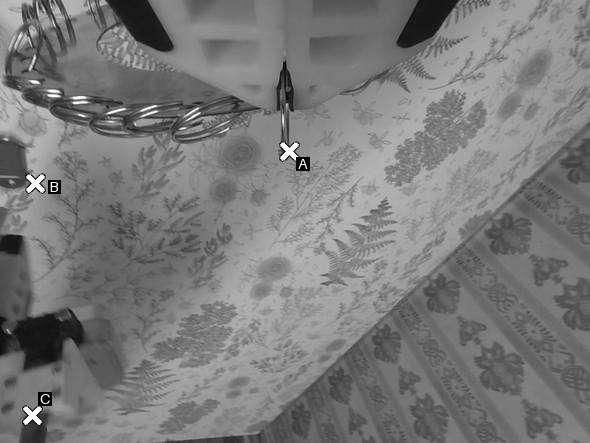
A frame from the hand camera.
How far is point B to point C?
Roughly 20.6 centimeters.
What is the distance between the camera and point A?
35.2 centimeters.
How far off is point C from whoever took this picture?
Roughly 15.5 centimeters.
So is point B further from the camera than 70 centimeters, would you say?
No.
